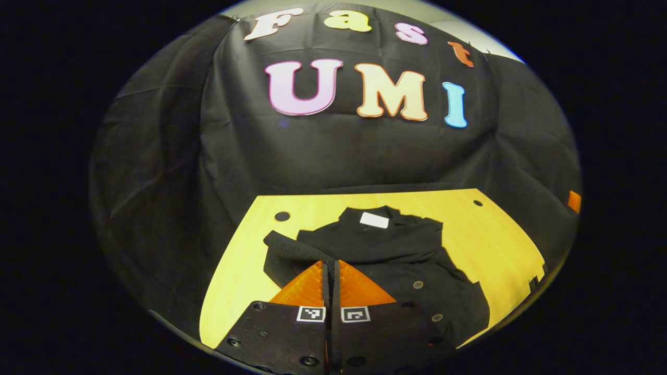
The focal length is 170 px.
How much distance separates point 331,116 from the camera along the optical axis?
594 millimetres

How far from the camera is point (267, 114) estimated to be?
1.902 feet

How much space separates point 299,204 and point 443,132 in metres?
0.77

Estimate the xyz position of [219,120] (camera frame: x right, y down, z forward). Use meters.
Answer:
(-0.533, -0.367, 0.569)

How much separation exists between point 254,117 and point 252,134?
8.2 cm

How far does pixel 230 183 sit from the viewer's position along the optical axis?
2.336ft

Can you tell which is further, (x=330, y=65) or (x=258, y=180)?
(x=258, y=180)

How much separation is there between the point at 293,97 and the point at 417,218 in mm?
677

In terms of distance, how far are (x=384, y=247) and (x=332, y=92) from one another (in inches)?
24.63

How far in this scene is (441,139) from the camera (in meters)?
0.66

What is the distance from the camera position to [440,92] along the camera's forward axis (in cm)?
53.3

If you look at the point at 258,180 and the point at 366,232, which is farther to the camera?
the point at 258,180

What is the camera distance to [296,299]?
0.07 meters

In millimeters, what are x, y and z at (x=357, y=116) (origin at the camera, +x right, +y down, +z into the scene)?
(95, -329, 599)

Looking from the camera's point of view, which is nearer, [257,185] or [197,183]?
[197,183]

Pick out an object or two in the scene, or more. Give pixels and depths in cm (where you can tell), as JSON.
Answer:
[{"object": "small white neck label", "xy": [374, 220], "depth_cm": 47.9}, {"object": "small black-and-white square marker", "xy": [310, 313], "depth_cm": 5.8}, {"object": "sleeve", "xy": [283, 252]}, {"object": "black garment", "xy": [396, 260], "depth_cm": 29.8}, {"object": "yellow wooden table", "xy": [500, 245]}]

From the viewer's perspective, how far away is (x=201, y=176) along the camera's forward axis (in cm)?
56.1

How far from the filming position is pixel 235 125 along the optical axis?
59.6cm
